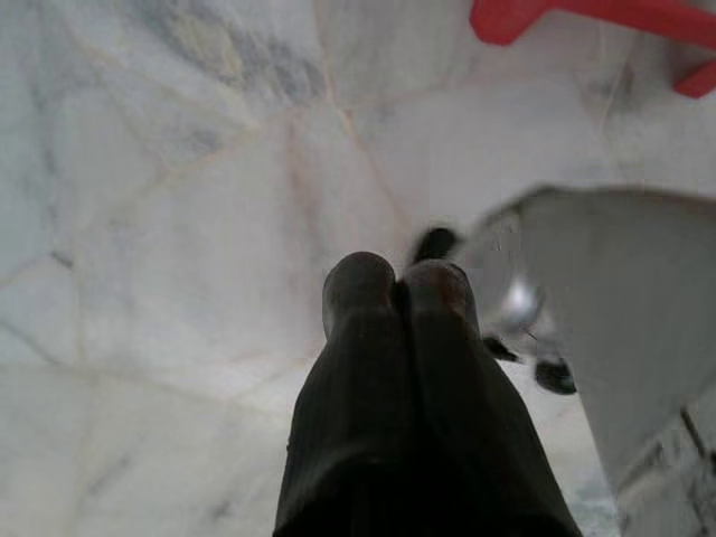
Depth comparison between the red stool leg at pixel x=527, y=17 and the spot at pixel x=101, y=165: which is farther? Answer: The spot at pixel x=101, y=165
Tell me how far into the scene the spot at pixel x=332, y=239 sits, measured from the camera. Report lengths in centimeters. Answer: Roughly 60.8 cm
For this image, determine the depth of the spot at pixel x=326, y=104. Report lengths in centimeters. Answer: Roughly 58.6 cm
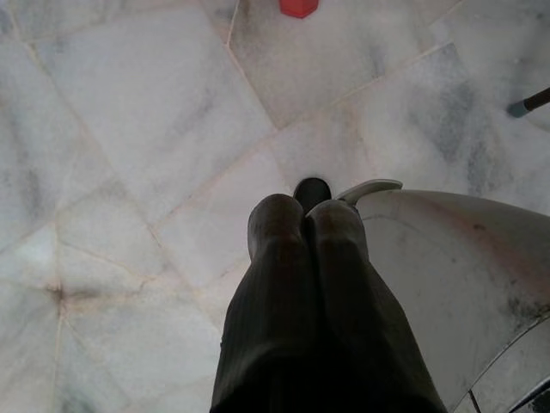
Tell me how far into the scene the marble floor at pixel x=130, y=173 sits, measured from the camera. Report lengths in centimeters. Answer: Roughly 61.6 cm
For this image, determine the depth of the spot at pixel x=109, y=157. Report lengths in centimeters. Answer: Roughly 61.3 cm
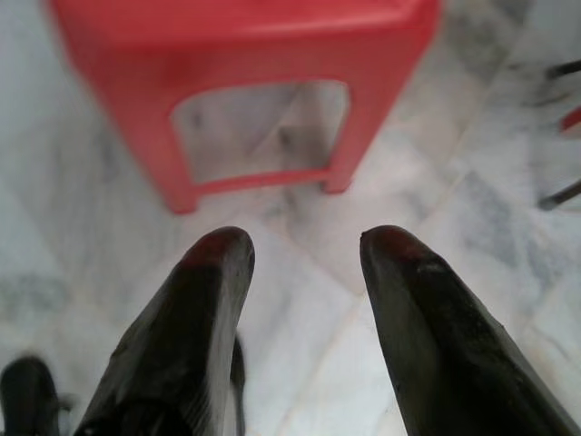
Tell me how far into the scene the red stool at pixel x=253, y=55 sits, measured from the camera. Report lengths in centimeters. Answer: Roughly 22.7 cm
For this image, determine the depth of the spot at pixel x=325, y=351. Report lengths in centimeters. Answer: Roughly 62.5 cm
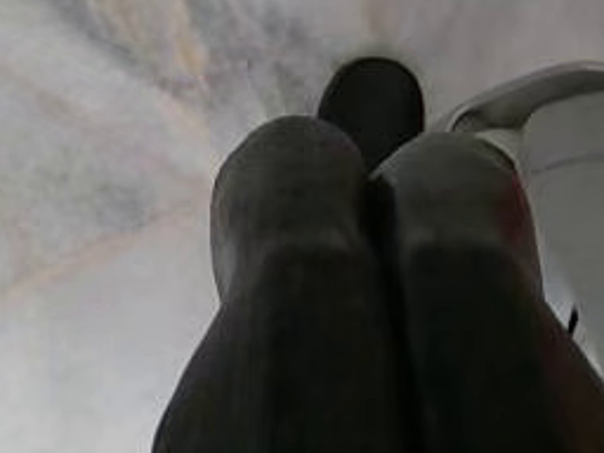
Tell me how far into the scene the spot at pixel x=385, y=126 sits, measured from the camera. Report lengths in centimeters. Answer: Roughly 58.4 cm
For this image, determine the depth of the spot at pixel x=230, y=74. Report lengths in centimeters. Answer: Roughly 60.4 cm
